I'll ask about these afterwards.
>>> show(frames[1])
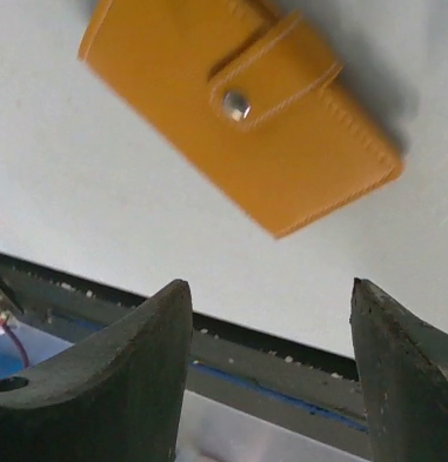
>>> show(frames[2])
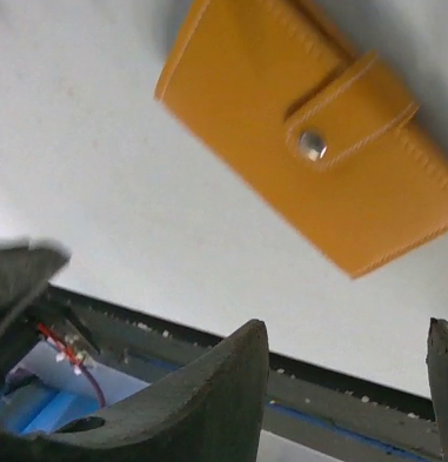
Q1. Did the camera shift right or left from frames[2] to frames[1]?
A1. right

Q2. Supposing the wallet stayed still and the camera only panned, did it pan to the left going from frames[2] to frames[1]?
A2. no

